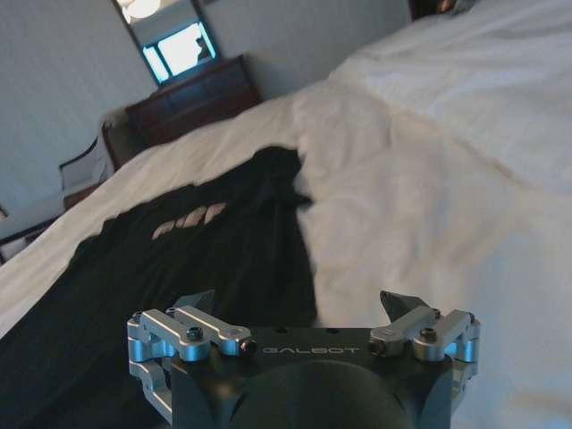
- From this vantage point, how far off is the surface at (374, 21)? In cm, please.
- 330 centimeters
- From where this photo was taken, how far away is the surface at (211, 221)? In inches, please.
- 25 inches
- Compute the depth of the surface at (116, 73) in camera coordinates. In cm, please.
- 343 centimeters
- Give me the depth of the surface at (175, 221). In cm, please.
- 70 centimeters
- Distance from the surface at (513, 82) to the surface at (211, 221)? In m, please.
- 0.49 meters
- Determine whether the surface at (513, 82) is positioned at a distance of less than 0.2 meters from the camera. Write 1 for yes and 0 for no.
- 0
